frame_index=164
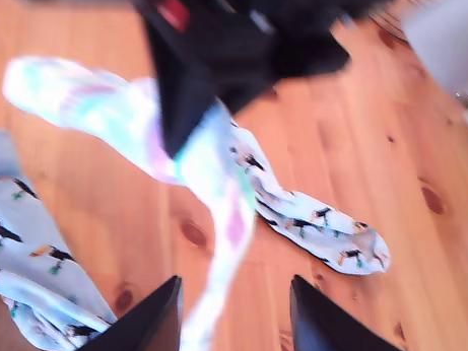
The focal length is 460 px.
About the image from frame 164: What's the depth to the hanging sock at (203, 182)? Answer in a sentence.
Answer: Its depth is about 0.204 m.
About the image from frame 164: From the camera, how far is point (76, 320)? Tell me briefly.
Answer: Roughly 0.303 m from the viewpoint.
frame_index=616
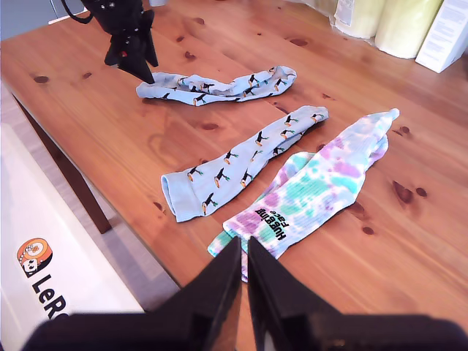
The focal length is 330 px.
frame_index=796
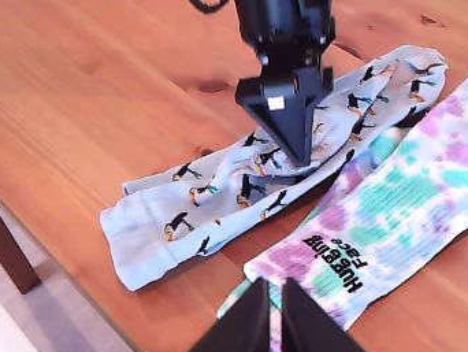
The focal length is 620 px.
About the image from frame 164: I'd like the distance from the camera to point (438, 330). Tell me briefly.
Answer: Roughly 0.461 m.
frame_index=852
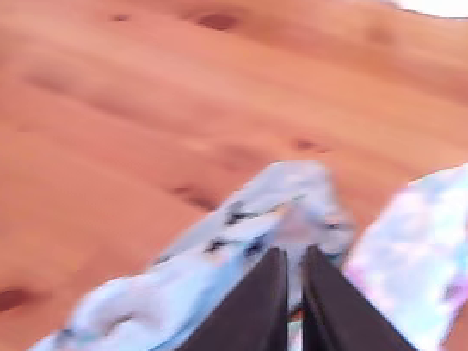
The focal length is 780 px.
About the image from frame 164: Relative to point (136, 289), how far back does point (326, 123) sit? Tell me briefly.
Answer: 0.202 m more distance.
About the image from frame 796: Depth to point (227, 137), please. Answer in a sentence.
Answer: It's roughly 0.517 m from the lens.
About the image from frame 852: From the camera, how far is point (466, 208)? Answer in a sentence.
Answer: Its depth is about 0.417 m.
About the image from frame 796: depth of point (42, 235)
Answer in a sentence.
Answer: The camera is 0.467 m from point (42, 235).
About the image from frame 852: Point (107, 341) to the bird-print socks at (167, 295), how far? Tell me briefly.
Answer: Just about 0.036 m.
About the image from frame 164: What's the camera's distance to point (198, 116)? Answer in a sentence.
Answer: I'd say 0.189 m.
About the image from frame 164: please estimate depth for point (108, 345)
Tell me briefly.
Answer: Close to 0.089 m.
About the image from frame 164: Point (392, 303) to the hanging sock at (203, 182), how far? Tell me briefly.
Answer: approx 0.325 m
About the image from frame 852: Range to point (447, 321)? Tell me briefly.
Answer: 0.413 m, roughly.
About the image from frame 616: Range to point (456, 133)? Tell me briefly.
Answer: About 0.545 m from the camera.
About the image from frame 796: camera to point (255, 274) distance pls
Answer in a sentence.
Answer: Its depth is about 0.410 m.
